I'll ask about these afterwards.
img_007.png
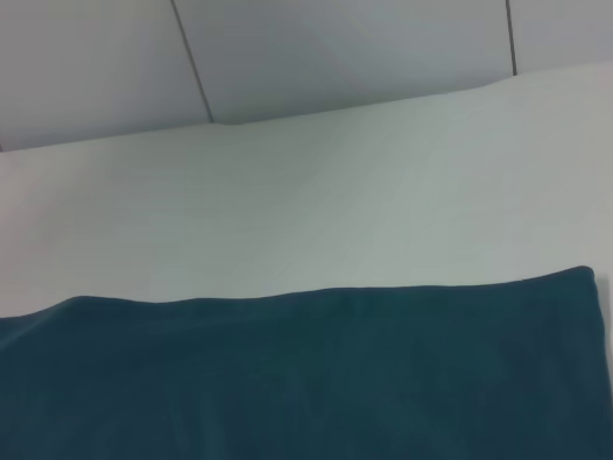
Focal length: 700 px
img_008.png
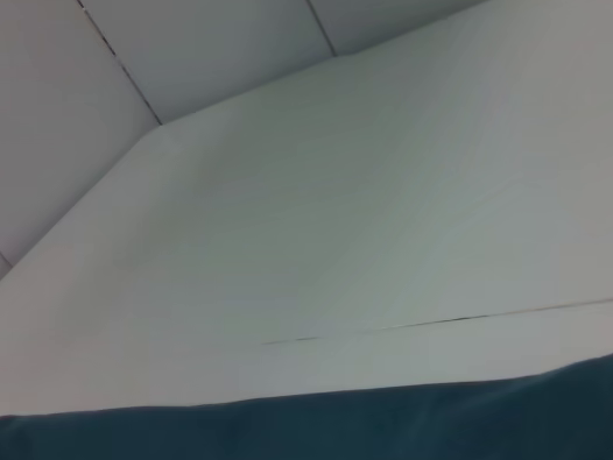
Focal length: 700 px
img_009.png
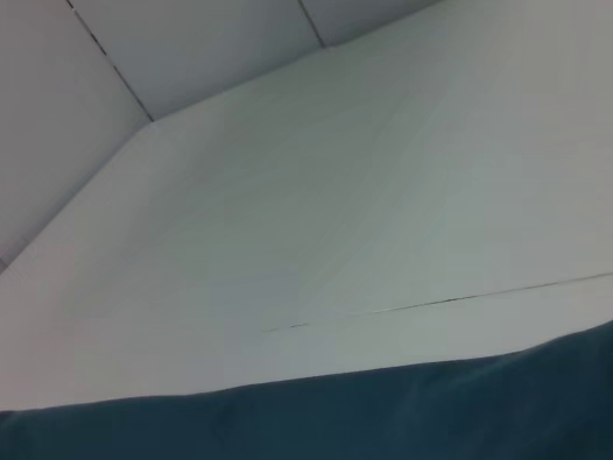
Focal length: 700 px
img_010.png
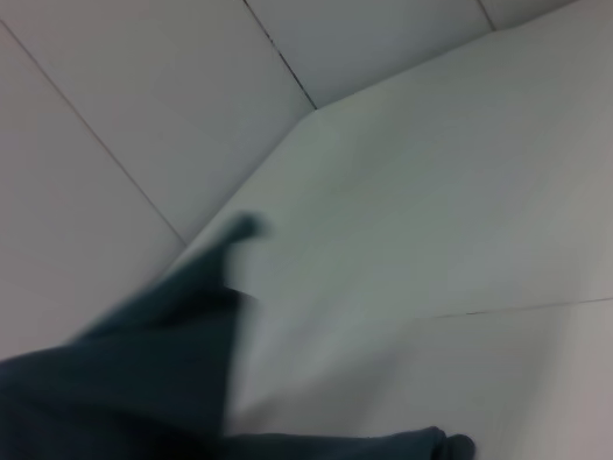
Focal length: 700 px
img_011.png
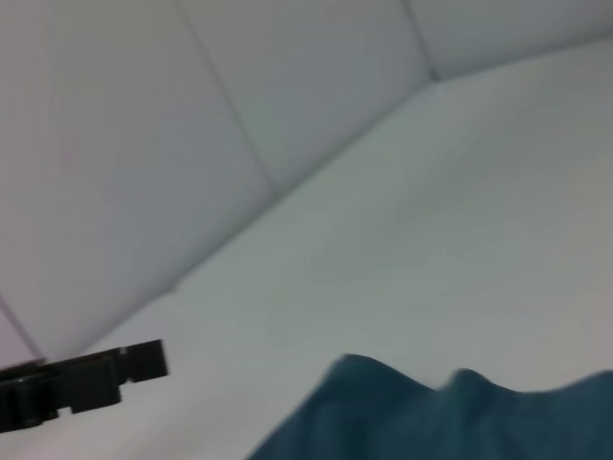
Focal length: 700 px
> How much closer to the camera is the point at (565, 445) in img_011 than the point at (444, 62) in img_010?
26.6 inches
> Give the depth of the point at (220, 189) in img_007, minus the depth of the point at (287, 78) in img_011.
-9.8 inches
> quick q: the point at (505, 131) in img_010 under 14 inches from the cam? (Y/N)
N
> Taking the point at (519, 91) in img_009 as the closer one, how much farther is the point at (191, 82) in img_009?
21.3 inches
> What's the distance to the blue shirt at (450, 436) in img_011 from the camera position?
15.4 inches
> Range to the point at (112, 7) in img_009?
43.0 inches
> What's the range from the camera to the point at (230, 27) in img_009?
41.1 inches
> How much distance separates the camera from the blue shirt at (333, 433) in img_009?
14.9 inches
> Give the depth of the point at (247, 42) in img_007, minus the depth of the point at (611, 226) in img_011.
13.7 inches
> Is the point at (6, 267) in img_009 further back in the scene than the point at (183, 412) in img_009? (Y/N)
Y
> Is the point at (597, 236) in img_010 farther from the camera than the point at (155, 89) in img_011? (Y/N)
N
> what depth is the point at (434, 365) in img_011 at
18.3 inches
